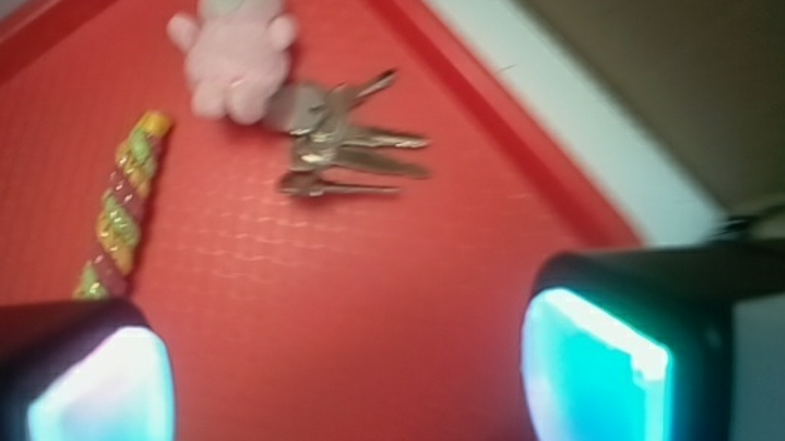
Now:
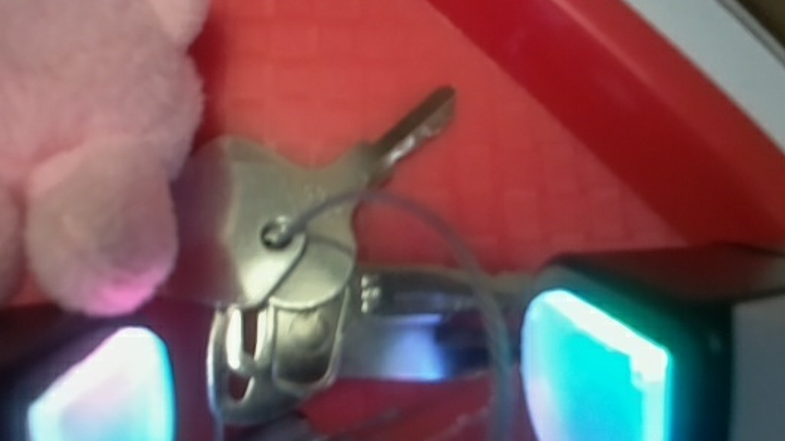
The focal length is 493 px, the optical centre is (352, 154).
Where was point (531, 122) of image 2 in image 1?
[428, 88]
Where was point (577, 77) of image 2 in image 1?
[445, 70]
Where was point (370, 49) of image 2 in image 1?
[365, 51]
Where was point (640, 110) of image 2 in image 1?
[465, 85]
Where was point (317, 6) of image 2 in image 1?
[345, 32]
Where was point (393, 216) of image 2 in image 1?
[362, 117]
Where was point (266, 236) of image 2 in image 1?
[312, 113]
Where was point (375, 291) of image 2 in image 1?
[348, 138]
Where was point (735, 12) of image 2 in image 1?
[558, 47]
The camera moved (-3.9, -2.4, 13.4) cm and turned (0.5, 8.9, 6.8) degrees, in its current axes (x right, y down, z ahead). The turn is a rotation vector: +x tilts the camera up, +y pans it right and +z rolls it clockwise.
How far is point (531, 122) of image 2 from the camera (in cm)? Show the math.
Same point in image 1: (428, 88)
Lens distortion: small
Without the rotation = (428, 88) rotated by (-0.5, -8.9, -6.8) degrees = (343, 89)
Shift in x = 343 - 531 = -188 px
Pixels from centre = 343 - 352 = -9 px
Depth = (focal length * move right - pixels from centre * move ahead) / shift = (493 * (-3.9) - (-9) * 13.4) / (-188) = (-1922.7 - (-120.6)) / (-188) = -1802.1 / (-188) = 9.6 cm
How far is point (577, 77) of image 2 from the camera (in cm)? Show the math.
Same point in image 1: (445, 70)
Lens distortion: small
Without the rotation = (445, 70) rotated by (-0.5, -8.9, -6.8) degrees = (357, 70)
Shift in x = 357 - 577 = -220 px
Pixels from centre = 357 - 352 = 5 px
Depth = (focal length * move right - pixels from centre * move ahead) / shift = (493 * (-3.9) - 5 * 13.4) / (-220) = (-1922.7 - 67) / (-220) = -1989.7 / (-220) = 9.0 cm
